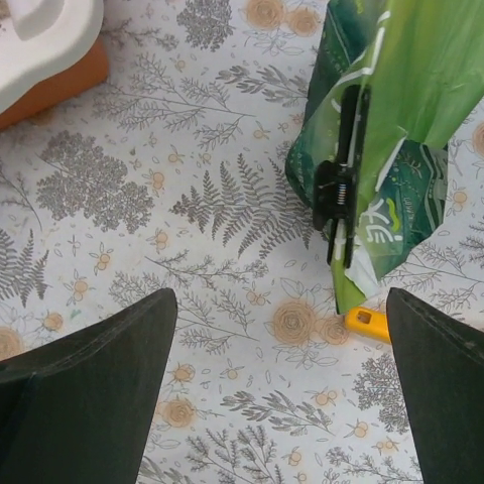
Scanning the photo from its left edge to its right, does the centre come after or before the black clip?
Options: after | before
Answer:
before
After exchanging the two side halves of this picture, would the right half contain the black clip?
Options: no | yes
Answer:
no
